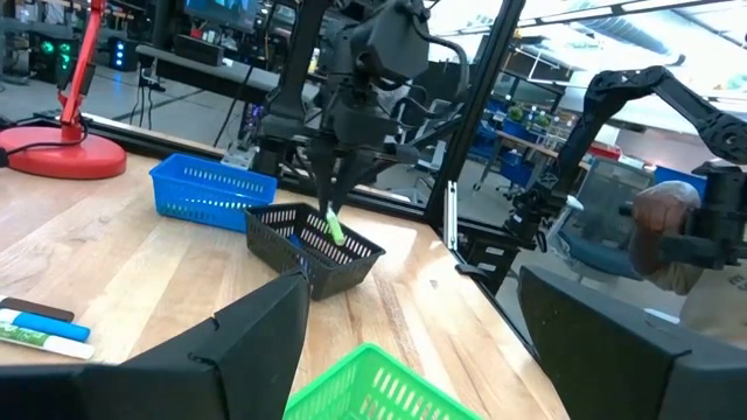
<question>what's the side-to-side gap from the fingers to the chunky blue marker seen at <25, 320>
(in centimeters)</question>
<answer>Left 26.6 cm</answer>
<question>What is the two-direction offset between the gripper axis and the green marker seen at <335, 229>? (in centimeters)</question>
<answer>Left 6.1 cm, then down 11.8 cm</answer>
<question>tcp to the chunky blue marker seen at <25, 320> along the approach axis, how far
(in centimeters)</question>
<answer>13.1 cm</answer>
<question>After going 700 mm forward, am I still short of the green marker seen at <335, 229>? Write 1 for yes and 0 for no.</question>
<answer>0</answer>
